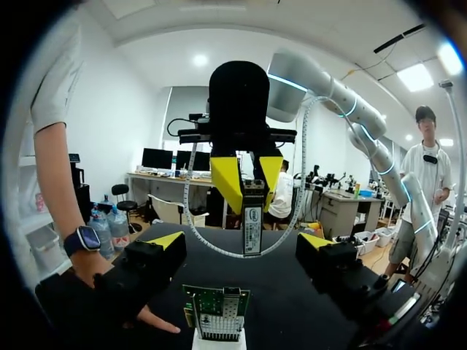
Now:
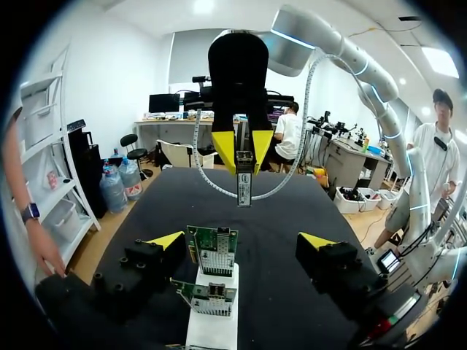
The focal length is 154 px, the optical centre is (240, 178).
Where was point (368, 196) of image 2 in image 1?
[365, 239]
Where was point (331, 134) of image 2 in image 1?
[322, 187]
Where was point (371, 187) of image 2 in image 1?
[367, 229]
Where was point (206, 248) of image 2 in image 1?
[208, 311]
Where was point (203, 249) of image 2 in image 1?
[204, 313]
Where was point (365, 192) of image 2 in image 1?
[363, 235]
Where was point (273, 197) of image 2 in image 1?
[273, 255]
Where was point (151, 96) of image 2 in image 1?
[145, 149]
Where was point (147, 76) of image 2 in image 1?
[143, 128]
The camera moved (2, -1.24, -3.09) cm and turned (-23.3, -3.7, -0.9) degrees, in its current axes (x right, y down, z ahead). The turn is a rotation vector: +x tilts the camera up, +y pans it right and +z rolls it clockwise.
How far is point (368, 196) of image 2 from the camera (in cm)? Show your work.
In image 1: (365, 239)
Lens distortion: too large to triangulate
Depth by eye ≈ 161.4 cm
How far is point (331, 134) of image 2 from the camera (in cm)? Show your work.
In image 1: (322, 187)
Lens distortion: too large to triangulate
Depth by eye ≈ 176.6 cm
